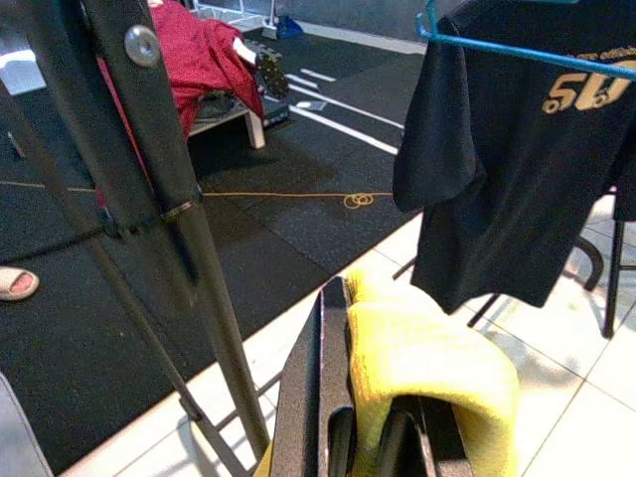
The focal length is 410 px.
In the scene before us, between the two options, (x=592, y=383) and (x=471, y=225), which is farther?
(x=592, y=383)

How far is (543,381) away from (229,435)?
0.735 metres

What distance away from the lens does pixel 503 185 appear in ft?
1.927

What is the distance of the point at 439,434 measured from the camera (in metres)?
0.064

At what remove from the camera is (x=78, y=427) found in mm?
888

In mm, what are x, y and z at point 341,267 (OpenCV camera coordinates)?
(63, 79, 1205)

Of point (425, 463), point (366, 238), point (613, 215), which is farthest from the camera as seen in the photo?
point (366, 238)

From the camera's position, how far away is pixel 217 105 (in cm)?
132.2

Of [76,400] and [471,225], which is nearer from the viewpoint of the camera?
[471,225]

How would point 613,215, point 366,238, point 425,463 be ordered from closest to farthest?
point 425,463 → point 613,215 → point 366,238

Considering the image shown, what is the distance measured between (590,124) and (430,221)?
0.262 meters

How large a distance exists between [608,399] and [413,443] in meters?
1.109

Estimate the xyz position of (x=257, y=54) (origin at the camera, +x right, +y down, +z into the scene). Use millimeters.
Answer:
(-177, -533, 1140)

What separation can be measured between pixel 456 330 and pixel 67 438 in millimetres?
1064

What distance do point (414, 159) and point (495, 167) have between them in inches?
5.28

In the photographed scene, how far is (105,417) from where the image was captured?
903 mm

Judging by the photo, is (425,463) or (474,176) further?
(474,176)

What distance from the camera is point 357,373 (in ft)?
0.225

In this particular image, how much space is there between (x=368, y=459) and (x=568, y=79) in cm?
59.8

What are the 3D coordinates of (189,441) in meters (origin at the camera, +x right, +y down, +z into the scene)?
(-0.282, 0.432, 0.868)

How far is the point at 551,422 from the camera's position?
881mm

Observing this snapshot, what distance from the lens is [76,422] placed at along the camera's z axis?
89.5 cm

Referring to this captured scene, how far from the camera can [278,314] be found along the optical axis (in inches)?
43.11
